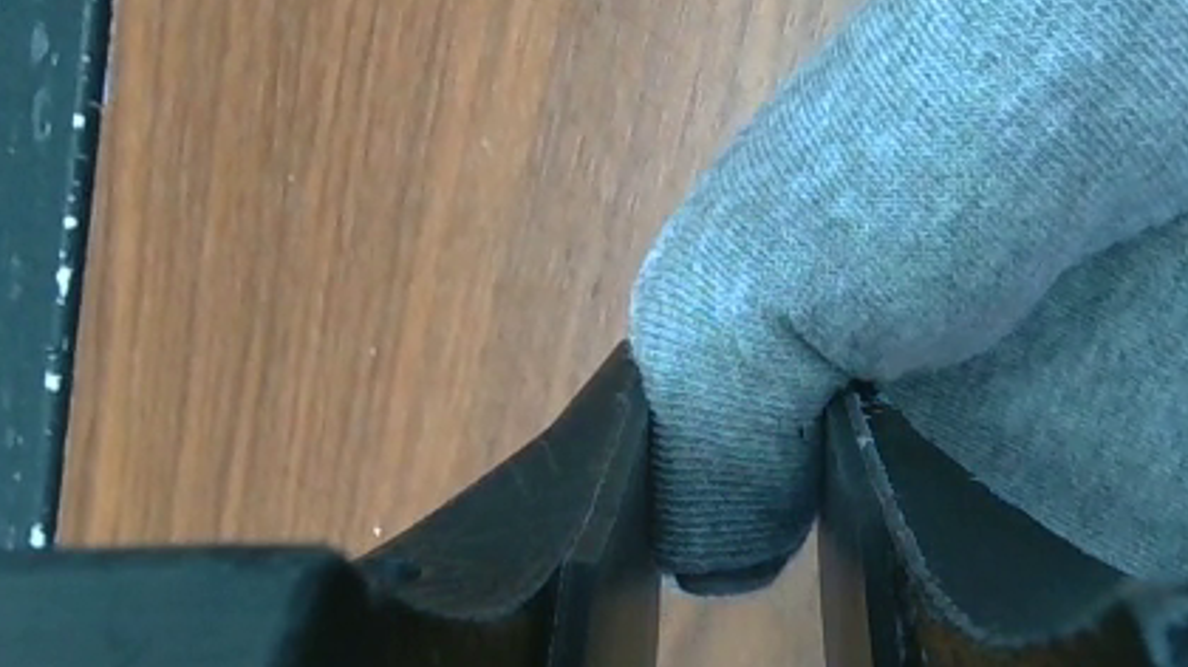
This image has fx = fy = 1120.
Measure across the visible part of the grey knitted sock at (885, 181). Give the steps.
True size ≈ 3.7 cm
Edges: (798, 78), (1011, 331)
Size in the image = √((1011 - 798)² + (331 - 78)²) = 331 px
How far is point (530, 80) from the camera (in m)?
0.175
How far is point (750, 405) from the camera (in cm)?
11.7
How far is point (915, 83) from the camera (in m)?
0.112
